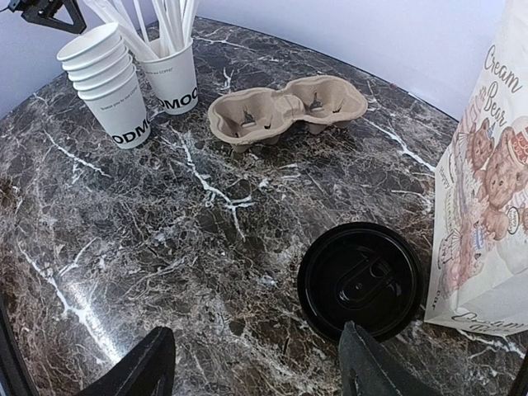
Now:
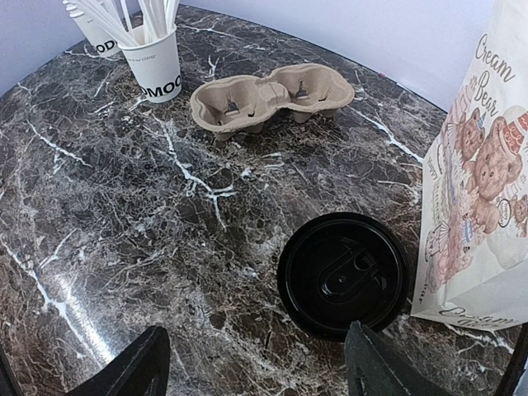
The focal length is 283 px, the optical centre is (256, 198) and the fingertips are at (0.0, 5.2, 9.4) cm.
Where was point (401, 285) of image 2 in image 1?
[415, 292]
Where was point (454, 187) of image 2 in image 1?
[466, 196]
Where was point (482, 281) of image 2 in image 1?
[492, 287]
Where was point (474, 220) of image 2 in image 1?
[485, 228]
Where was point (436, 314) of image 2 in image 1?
[448, 320]
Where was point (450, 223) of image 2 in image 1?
[462, 231]
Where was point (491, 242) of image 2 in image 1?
[500, 248]
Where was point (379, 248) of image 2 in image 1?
[393, 256]
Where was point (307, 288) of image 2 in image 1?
[325, 295]
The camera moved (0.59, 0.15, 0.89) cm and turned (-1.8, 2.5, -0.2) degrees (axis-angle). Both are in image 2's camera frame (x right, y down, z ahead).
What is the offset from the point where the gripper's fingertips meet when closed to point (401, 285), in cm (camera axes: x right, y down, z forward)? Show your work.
In image 1: (415, 292)
Lens distortion: too large to triangulate
Depth by eye ≈ 16.2 cm
Right of the camera ≈ 9.4 cm
Down from the camera ≈ 5.7 cm
From the fingertips = (right, down, depth) - fingertips = (9.4, 5.7, 16.2) - (0.0, 5.2, 9.4) = (9.4, 0.5, 6.8) cm
Between the fingers? no
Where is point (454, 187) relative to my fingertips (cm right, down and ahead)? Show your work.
In image 1: (466, 196)
Lens distortion: too large to triangulate
Depth by eye ≈ 21.6 cm
Right of the camera ≈ 18.3 cm
Down from the camera ≈ -1.0 cm
From the fingertips = (right, down, depth) - fingertips = (18.3, -1.0, 21.6) - (0.0, 5.2, 9.4) = (18.3, -6.2, 12.2) cm
Between the fingers? no
